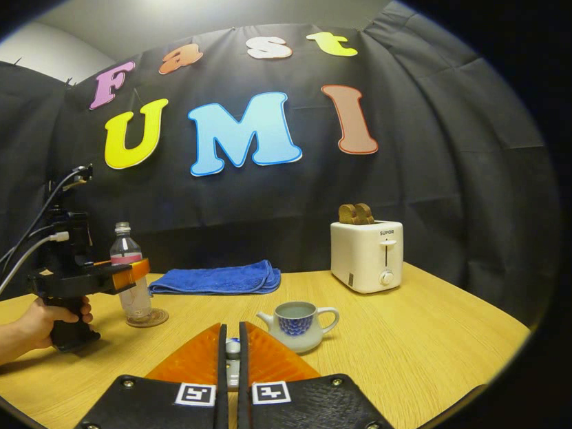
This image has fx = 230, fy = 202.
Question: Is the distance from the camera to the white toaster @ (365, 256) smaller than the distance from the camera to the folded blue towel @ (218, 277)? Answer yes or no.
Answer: yes

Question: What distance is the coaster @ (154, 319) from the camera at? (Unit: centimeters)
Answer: about 31.1 centimeters

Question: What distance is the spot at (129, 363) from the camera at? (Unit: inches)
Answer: about 6.7 inches

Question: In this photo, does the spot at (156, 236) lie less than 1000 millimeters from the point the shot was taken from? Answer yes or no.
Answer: yes

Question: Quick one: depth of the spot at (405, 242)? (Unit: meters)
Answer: about 0.663 meters

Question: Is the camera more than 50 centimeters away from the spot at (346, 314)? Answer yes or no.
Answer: no

